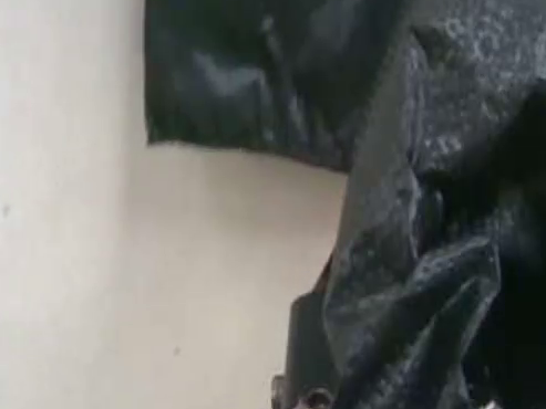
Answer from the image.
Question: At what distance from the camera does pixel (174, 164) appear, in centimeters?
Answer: 44.7 centimeters

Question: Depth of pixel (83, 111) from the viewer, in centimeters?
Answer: 42.2 centimeters

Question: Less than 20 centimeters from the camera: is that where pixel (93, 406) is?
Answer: nope

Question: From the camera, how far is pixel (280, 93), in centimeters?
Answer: 37.0 centimeters

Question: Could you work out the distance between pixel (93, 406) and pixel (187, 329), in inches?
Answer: 4.2 inches

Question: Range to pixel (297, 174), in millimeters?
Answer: 464 millimeters

